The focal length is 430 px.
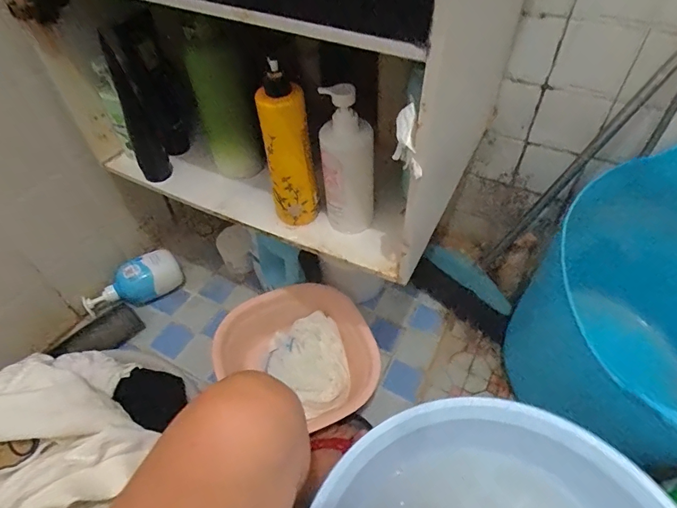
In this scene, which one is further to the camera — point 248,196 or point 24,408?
point 248,196

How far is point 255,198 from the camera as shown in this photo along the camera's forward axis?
66.8 centimetres

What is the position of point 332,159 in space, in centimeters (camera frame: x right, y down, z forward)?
(-0.7, -11.7, 53.1)

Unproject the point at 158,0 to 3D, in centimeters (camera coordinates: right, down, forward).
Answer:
(-16.4, -23.1, 38.7)

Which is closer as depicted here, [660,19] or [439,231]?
[660,19]

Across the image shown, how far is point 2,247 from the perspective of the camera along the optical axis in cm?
78.2

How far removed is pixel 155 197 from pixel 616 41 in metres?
0.876

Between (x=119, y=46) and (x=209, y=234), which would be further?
(x=209, y=234)

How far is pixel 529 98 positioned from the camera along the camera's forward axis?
0.767 metres

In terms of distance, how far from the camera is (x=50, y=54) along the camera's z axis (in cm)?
59.9

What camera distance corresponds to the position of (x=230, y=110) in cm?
68.6

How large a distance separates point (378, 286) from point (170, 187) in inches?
19.57

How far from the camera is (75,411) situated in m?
0.513

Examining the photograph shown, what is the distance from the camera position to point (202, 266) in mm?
1016

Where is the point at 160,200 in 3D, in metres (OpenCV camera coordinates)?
(-0.382, -0.116, 0.917)

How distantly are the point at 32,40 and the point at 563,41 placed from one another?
780 millimetres

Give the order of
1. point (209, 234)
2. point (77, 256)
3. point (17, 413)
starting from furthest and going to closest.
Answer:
1. point (209, 234)
2. point (77, 256)
3. point (17, 413)

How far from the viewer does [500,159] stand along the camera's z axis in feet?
2.857

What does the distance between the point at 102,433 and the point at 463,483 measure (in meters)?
0.444

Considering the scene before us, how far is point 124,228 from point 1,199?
222 millimetres

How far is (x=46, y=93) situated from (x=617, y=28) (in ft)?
2.945

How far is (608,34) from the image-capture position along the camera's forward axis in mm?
654

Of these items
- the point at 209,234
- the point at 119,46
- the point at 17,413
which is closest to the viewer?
the point at 17,413
